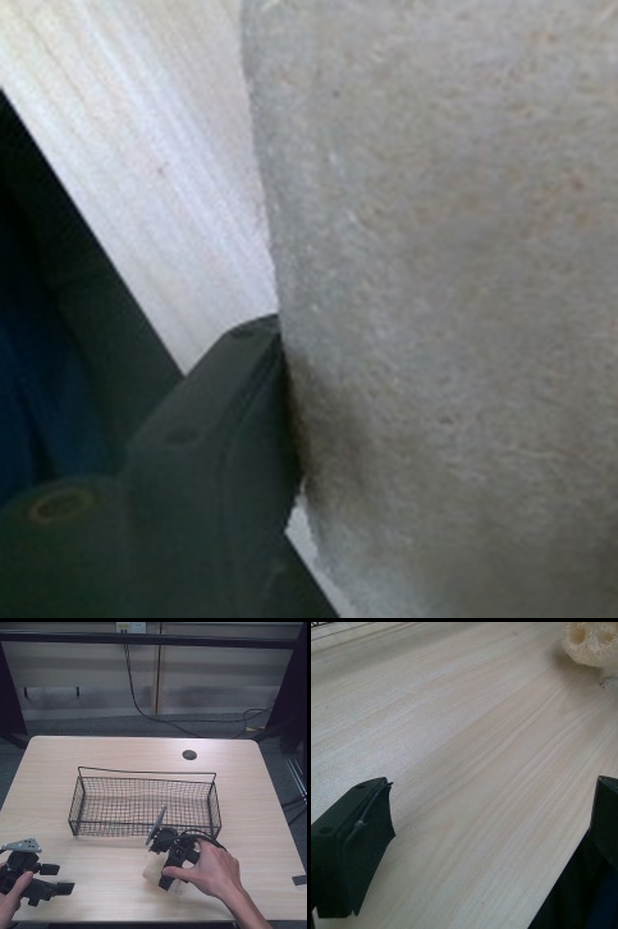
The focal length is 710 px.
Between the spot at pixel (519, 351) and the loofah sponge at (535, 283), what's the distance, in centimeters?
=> 0.7
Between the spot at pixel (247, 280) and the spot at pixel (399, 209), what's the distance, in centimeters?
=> 10.2
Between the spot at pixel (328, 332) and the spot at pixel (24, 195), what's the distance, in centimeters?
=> 21.6
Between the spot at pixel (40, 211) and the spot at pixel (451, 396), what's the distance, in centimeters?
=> 22.3
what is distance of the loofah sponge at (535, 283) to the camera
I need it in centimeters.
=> 6.1
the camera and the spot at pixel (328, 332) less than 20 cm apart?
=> Yes
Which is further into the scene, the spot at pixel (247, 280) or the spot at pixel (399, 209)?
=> spot at pixel (247, 280)
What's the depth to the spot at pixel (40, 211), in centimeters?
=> 26.2
